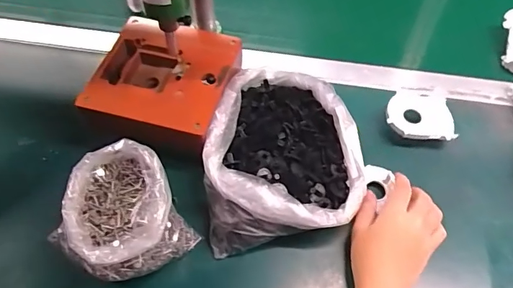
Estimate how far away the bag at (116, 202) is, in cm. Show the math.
Edge pixels: (47, 240), (166, 177)
Physical size ≈ 13.5 cm
Size in pixels = √((166 − 47)² + (240 − 177)²) = 135 px
Focal length ≈ 430 px
Distance = focal length × physical size ÷ size in pixels = 430 × 13.5 ÷ 135 = 43.0 cm
